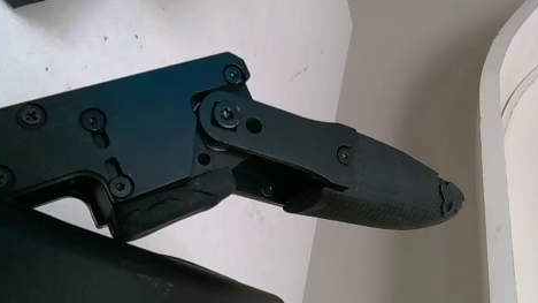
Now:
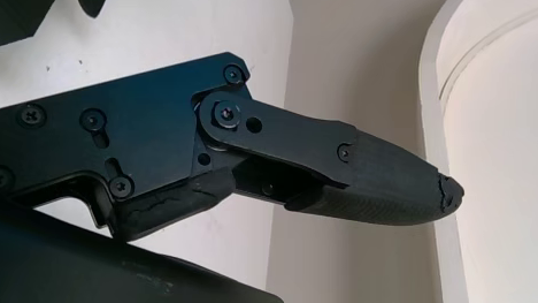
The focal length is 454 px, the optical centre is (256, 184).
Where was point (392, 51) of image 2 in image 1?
[454, 63]
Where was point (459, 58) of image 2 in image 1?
[526, 72]
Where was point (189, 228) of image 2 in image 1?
[230, 215]
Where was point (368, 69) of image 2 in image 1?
[427, 81]
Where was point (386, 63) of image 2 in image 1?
[447, 76]
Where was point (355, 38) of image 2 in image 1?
[416, 50]
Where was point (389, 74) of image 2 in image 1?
[449, 87]
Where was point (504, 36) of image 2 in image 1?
out of view
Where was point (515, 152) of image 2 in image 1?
out of view
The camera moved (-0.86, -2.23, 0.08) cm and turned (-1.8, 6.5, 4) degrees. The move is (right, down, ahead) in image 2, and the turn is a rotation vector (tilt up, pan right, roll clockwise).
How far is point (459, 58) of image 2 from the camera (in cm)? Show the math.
In image 1: (526, 72)
Lens distortion: small
Without the rotation = (526, 72) rotated by (1.8, -6.5, -4) degrees = (454, 48)
Shift in y = 48 - 58 = -10 px
Pixels from centre = 48 - 184 = -136 px
Depth = (focal length * move down - pixels from centre * move ahead) / shift = (454 * (-2.23) - (-136) * 0.08) / (-10) = (-1012.42 - (-10.88)) / (-10) = -1001.54 / (-10) = 100.2 cm
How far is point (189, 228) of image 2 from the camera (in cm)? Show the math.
In image 1: (230, 215)
Lens distortion: small
Without the rotation = (230, 215) rotated by (1.8, -6.5, -4) degrees = (180, 205)
Shift in y = 205 - 228 = -23 px
Pixels from centre = 205 - 184 = 21 px
Depth = (focal length * move down - pixels from centre * move ahead) / shift = (454 * (-2.23) - 21 * 0.08) / (-23) = (-1012.42 - 1.68) / (-23) = -1014.1 / (-23) = 44.1 cm
